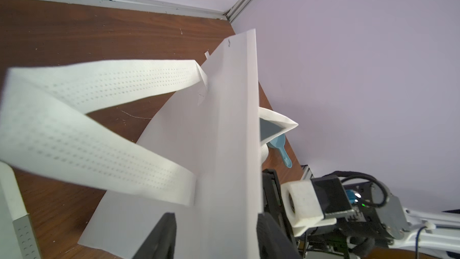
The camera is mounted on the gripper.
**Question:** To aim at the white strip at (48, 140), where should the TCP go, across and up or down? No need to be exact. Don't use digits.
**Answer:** left: seven centimetres and up: five centimetres

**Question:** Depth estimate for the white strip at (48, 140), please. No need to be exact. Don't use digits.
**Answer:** seven centimetres

